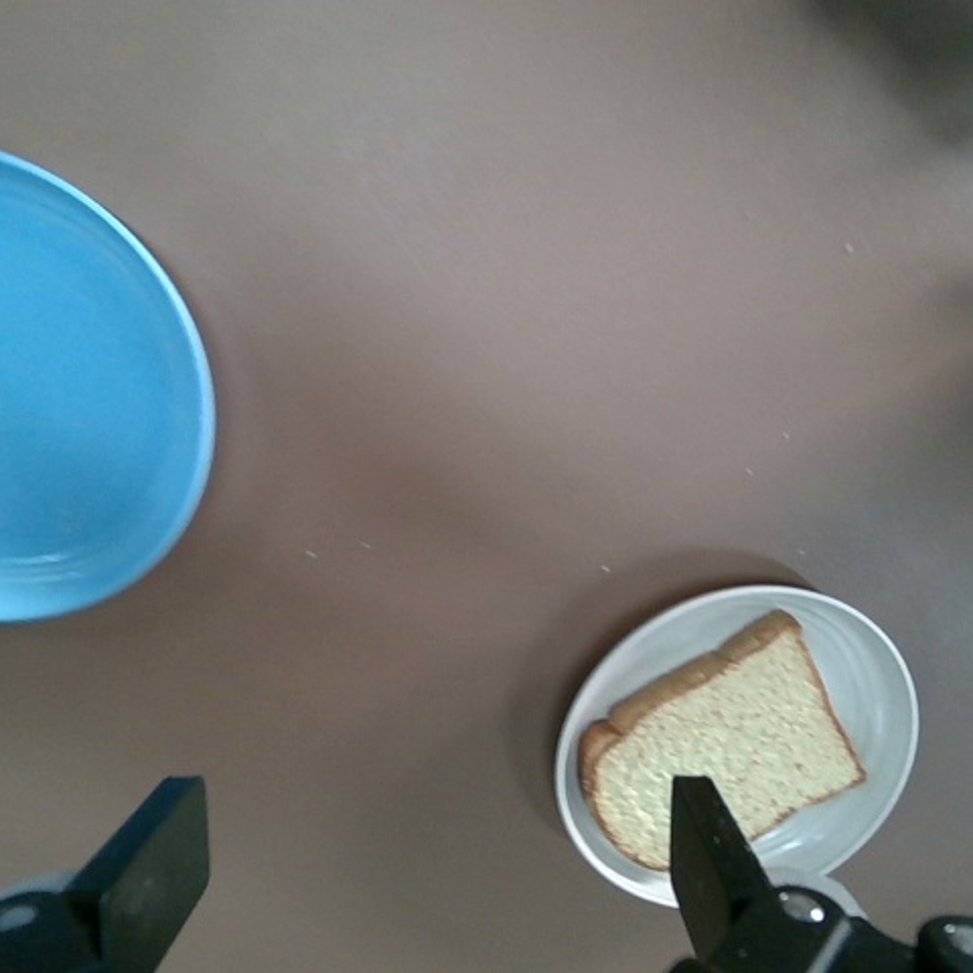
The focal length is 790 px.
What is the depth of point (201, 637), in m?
0.39
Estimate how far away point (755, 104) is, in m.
0.34
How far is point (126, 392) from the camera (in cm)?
34.2
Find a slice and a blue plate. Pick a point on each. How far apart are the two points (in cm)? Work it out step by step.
Slice: at (742, 718), depth ~ 42.5 cm
Blue plate: at (27, 394), depth ~ 34.1 cm
Offset in the image plane ~ 37.8 cm
Depth offset = 42.5 - 34.1 = 8.4 cm
Total distance = sqrt(offset in the image plane**2 + depth offset**2) = sqrt(37.8**2 + 8.4**2) = 38.7 cm
